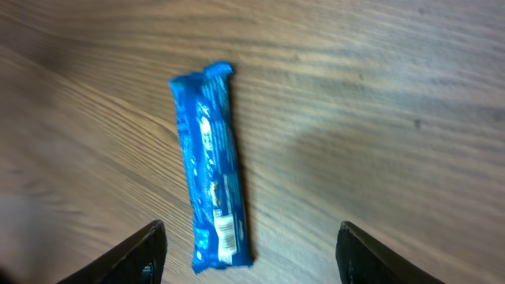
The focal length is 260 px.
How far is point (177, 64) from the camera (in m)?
0.255
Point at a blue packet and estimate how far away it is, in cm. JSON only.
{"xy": [199, 87], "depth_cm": 21.6}
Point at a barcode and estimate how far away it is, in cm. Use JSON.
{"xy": [223, 222], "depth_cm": 22.3}
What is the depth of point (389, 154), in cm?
19.8
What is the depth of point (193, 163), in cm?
22.1
